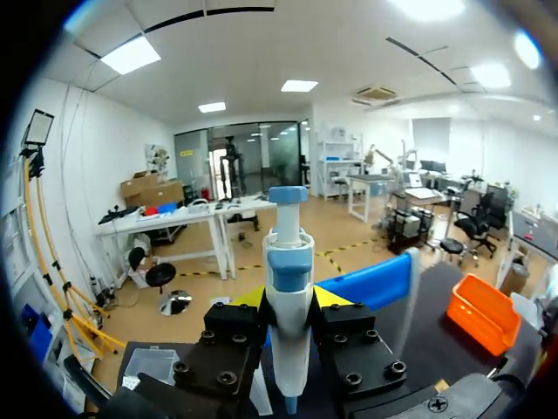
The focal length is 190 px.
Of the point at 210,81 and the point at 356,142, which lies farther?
the point at 356,142

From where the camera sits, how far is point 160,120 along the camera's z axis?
3.472 metres

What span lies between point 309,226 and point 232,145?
1.835m

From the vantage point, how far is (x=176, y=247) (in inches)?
98.35

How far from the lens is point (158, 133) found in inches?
134.30

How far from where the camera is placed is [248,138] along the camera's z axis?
205.56 inches

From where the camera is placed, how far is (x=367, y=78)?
92.53 inches

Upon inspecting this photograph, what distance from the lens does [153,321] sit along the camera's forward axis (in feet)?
3.724

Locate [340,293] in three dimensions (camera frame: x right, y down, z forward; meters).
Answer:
(0.063, 0.090, 0.205)

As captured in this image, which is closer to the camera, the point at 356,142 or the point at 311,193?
the point at 356,142

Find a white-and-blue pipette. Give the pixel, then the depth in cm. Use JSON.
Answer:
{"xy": [288, 254], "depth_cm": 9.4}

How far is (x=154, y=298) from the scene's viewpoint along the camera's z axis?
1.414m

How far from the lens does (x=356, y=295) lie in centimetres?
21.1

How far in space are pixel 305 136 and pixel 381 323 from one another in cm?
592.9

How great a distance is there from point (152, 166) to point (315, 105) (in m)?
4.207

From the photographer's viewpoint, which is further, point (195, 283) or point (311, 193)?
point (311, 193)

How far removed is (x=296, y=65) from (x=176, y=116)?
134.01 inches

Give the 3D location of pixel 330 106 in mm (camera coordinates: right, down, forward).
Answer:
(1115, -2952, 4166)
